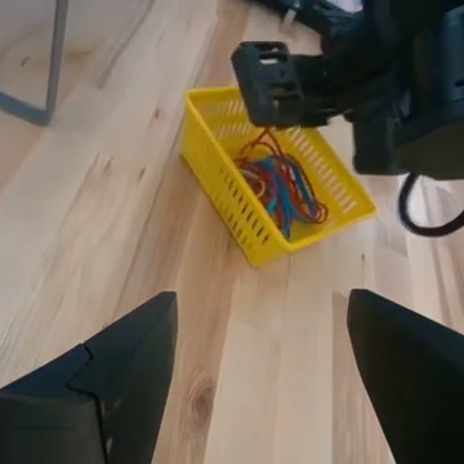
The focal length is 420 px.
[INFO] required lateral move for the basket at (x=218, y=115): left
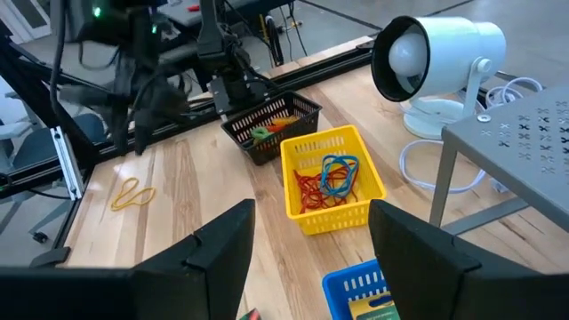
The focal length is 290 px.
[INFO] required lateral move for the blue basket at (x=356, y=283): right
